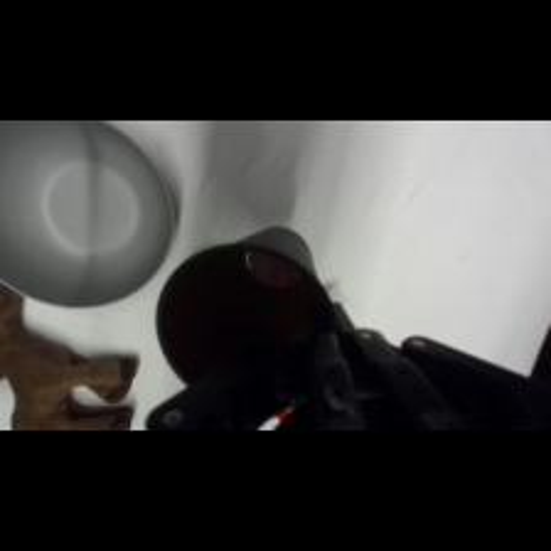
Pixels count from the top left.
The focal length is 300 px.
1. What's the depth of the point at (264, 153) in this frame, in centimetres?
Around 33.1 cm.
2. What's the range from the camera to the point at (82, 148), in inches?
The camera is 11.4 in from the point at (82, 148).
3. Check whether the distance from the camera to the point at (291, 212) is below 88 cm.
yes
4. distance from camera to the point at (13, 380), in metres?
0.306 m, roughly.
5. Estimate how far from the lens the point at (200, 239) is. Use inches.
Looks like 13.6 in.
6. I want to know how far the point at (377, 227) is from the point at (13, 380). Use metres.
Approximately 0.443 m.
